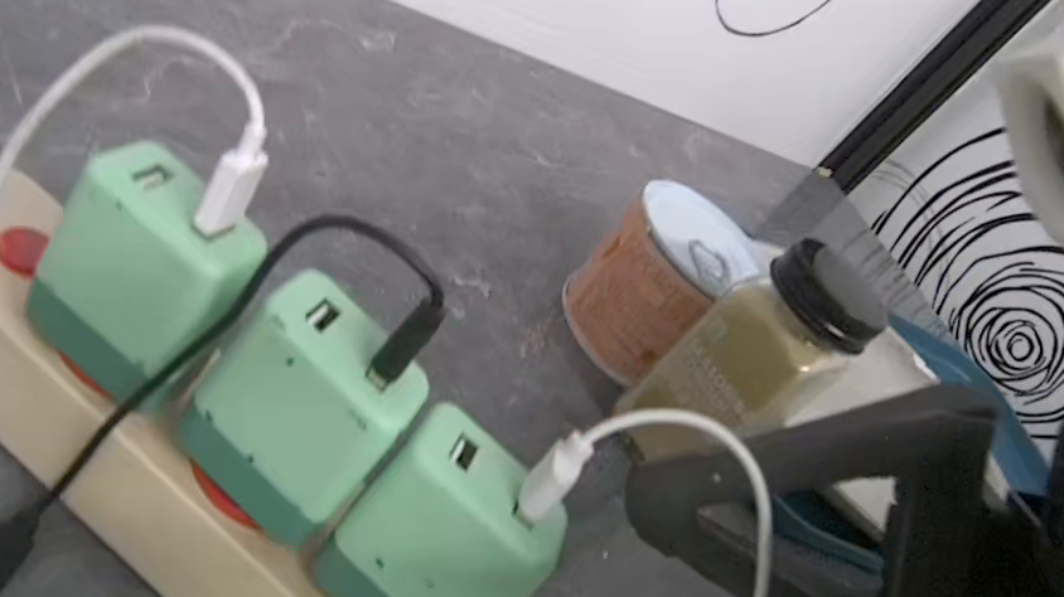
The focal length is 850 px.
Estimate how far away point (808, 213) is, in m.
0.68
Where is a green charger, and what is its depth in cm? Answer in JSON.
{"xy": [434, 563], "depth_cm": 18.4}
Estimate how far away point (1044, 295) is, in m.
0.68
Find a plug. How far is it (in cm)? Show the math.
Location: (290, 427)
Opposite edges: (222, 494), (375, 320)
Apparent size = √((375 − 222)² + (494 − 320)²) = 232 px
True size ≈ 5.2 cm
Distance from the camera = focal length × true size / apparent size = 850 × 5.2 / 232 = 19.1 cm
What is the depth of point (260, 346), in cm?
18.2
